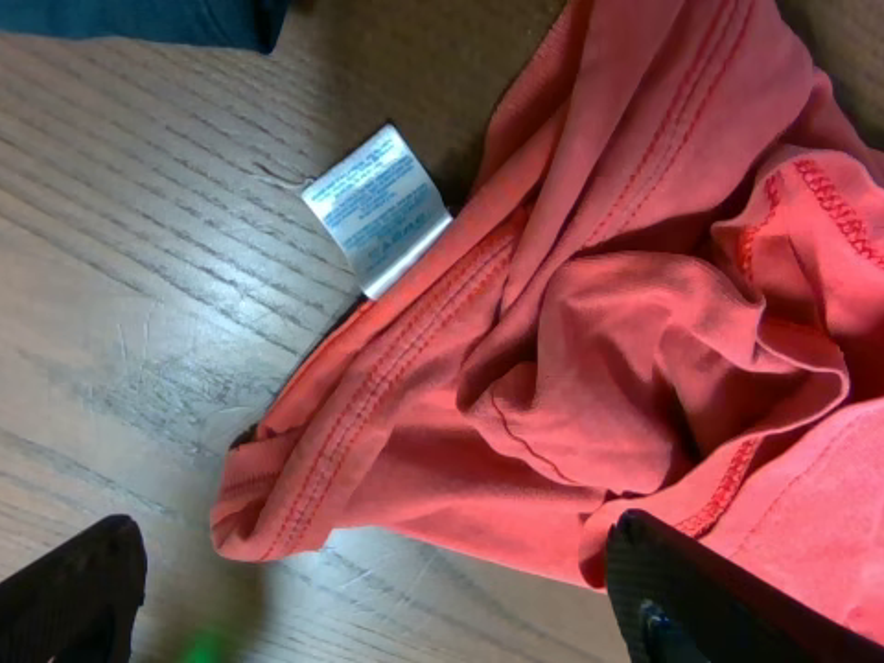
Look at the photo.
- Can I get the width of the pale garment label? Answer in a sentence.
- It measures about 32 mm.
- Quick one: depth of the pale garment label? Tell me briefly.
- Approximately 169 mm.
